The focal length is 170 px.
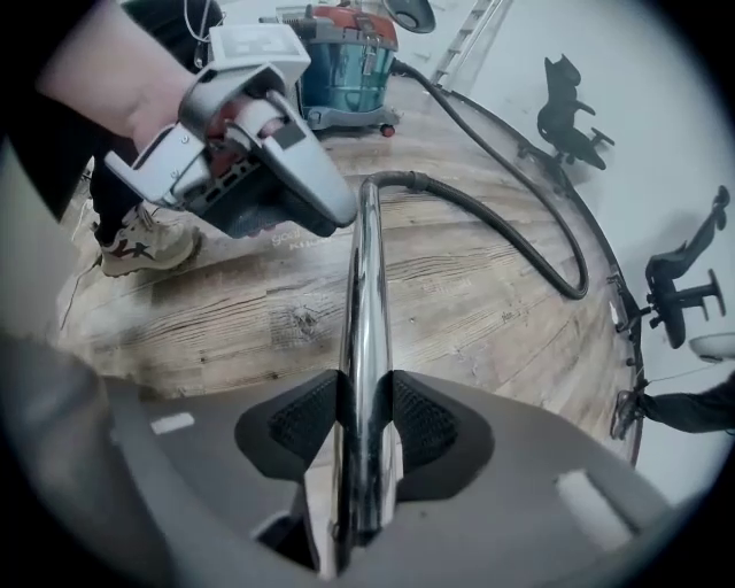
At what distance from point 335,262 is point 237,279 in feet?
0.606

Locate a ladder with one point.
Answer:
(464, 38)

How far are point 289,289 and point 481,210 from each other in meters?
0.537

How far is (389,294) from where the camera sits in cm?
30.5

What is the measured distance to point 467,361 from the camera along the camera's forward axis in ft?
0.923

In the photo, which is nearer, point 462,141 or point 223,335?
point 223,335

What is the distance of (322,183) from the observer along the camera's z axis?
12.2 cm

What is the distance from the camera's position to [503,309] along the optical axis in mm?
335

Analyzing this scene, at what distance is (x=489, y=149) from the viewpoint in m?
0.657

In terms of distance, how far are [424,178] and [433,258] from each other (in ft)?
0.749

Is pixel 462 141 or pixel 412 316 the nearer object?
pixel 412 316

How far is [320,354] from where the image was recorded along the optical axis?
25.1 centimetres

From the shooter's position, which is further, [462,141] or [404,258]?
[462,141]

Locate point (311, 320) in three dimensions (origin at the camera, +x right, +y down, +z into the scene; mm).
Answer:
(-86, 52, 268)

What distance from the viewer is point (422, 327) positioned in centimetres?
29.1

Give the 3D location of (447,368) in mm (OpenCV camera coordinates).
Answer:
(142, 138, 270)

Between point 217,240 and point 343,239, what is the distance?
10.65 inches

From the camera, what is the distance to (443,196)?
0.433 m
